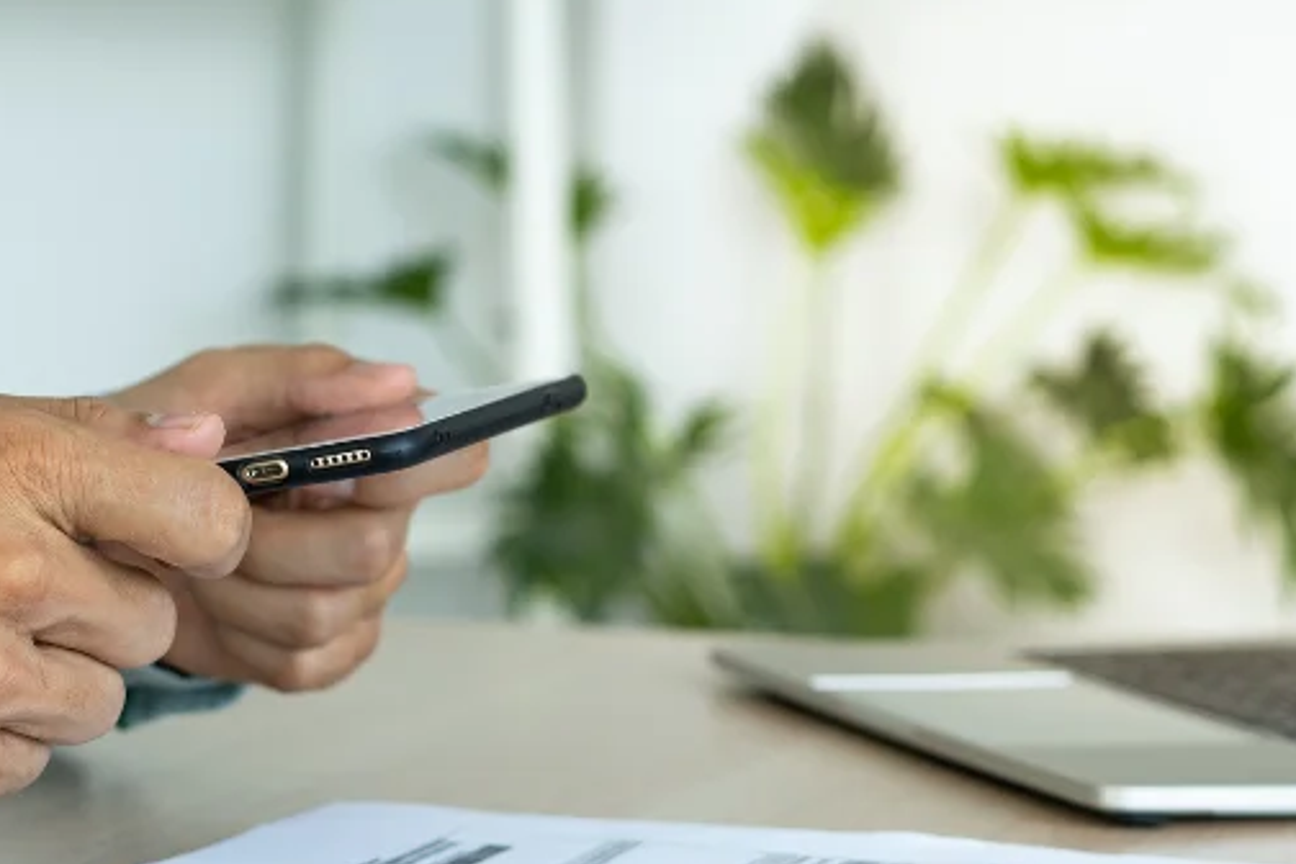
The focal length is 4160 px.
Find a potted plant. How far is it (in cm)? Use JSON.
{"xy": [947, 405], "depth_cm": 235.5}
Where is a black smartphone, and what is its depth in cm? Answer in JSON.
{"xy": [392, 435], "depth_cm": 81.6}
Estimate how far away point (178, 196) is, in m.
2.428
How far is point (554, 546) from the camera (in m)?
2.279
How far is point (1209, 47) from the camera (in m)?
2.293
